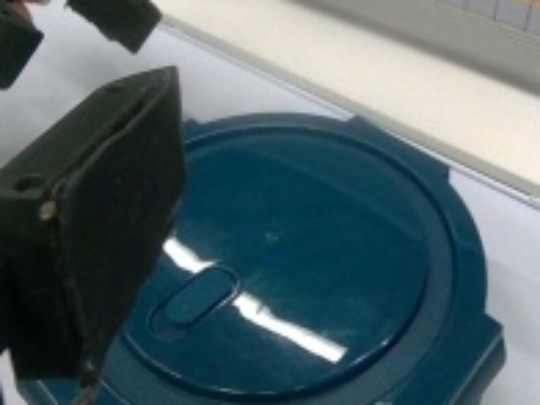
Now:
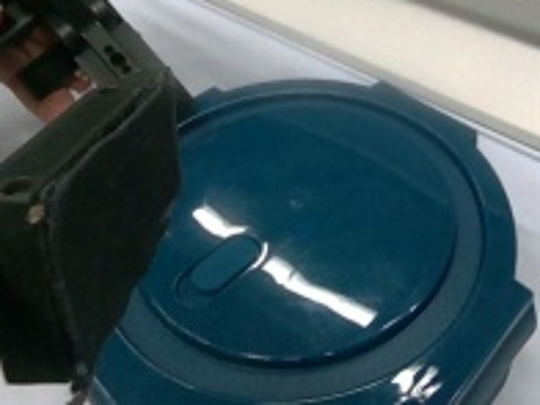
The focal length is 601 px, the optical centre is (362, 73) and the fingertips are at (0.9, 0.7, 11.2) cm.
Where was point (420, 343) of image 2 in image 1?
[391, 377]
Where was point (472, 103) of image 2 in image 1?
[445, 138]
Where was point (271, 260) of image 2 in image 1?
[241, 294]
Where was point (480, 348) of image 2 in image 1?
[450, 382]
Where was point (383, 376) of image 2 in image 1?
out of view
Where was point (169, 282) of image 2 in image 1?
[143, 315]
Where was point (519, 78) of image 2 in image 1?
[491, 114]
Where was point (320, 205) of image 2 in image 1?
[295, 238]
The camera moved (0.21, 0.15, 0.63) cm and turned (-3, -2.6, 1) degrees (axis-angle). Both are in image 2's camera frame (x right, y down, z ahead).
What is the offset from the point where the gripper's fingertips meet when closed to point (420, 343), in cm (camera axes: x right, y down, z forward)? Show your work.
Match in image 1: (391, 377)
Lens distortion: small
Corrected for the turn = (391, 377) rotated by (3, 2.6, -1) degrees = (422, 339)
Shift in y = 339 − 343 = -4 px, too small to triangulate
Depth by eye ≈ 16.8 cm
Right of the camera = (x − centre x) × depth ÷ focal length = (420 − 362) × 16.8 ÷ 601 = 1.6 cm
Down from the camera = (y − centre y) × depth ÷ focal length = (343 − 73) × 16.8 ÷ 601 = 7.5 cm
Offset = (right, down, depth) − fingertips = (1.6, 7.5, 16.8) − (0.9, 0.7, 11.2) = (0.7, 6.8, 5.6) cm
Would closing now pinch that exact spot? no
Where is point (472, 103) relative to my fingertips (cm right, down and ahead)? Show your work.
Match in image 1: (445, 138)
Lens distortion: small
Corrected for the turn = (445, 138) rotated by (3, 2.6, -1) degrees = (473, 105)
Shift in y = 105 − 103 = 2 px, too small to triangulate
Depth by eye ≈ 33.8 cm
Right of the camera = (x − centre x) × depth ÷ focal length = (472 − 362) × 33.8 ÷ 601 = 6.2 cm
Down from the camera = (y − centre y) × depth ÷ focal length = (103 − 73) × 33.8 ÷ 601 = 1.7 cm
Offset = (right, down, depth) − fingertips = (6.2, 1.7, 33.8) − (0.9, 0.7, 11.2) = (5.3, 1.0, 22.6) cm
Would closing now pinch that exact spot? no
